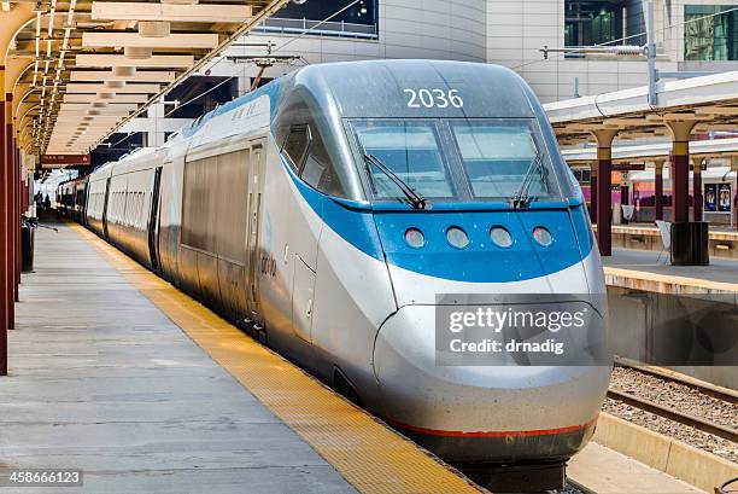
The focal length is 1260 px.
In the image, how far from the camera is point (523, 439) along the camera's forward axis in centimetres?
815

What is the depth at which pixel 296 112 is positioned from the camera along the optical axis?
10391mm

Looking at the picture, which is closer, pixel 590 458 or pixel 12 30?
pixel 12 30

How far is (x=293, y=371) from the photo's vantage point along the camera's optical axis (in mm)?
10039

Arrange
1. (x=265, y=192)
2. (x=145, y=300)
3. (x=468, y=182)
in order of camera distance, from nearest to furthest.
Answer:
(x=468, y=182)
(x=265, y=192)
(x=145, y=300)

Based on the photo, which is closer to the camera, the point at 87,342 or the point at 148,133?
the point at 87,342

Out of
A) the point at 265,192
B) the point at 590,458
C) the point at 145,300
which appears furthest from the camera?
the point at 145,300

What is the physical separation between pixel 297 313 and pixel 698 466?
5.48 m

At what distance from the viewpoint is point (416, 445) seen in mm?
7574

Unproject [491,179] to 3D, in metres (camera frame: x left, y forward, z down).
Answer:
(-0.91, 9.37, -0.50)

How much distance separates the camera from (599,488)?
12.8 meters

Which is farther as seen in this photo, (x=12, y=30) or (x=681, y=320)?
(x=681, y=320)

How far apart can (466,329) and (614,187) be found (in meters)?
71.7

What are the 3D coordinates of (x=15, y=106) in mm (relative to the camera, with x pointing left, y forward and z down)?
(6136, 21859, -2425)

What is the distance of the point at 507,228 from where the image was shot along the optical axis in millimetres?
8836

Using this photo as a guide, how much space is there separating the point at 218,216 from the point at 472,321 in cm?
628

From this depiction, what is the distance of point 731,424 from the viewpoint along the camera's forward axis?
1578 centimetres

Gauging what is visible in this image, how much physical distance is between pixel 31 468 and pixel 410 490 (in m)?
2.14

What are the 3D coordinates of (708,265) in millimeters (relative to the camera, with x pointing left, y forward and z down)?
(-8002, 29719, 426)

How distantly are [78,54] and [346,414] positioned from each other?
10.7 metres

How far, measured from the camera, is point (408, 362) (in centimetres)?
802

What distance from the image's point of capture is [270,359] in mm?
10812

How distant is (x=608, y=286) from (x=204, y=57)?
35.0 ft
